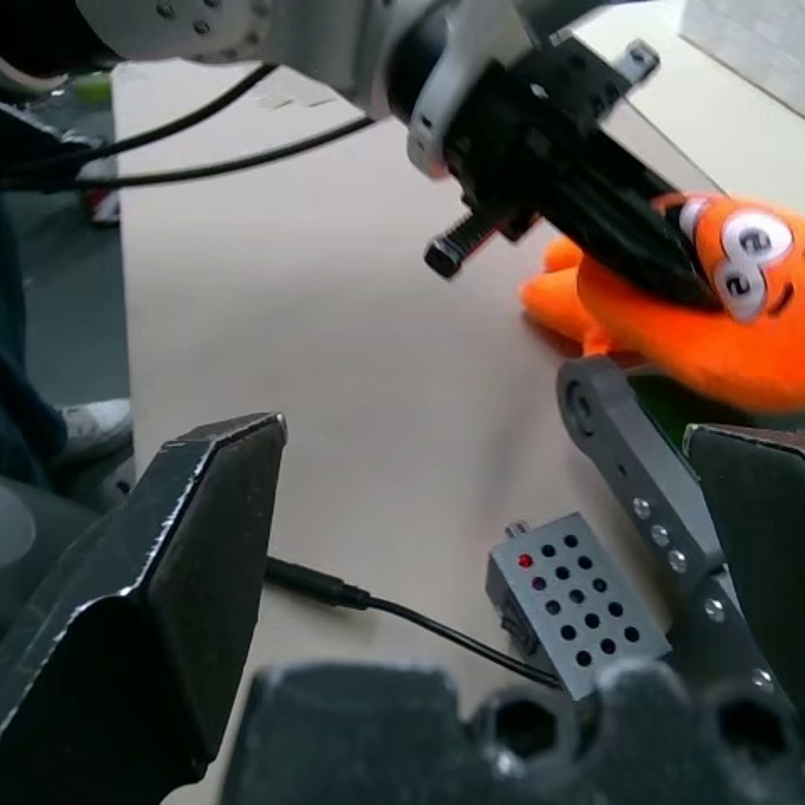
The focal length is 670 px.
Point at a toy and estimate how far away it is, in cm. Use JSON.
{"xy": [789, 336], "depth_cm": 20.0}
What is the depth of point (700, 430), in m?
0.099
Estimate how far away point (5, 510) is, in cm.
36.8
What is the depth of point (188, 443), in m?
0.077
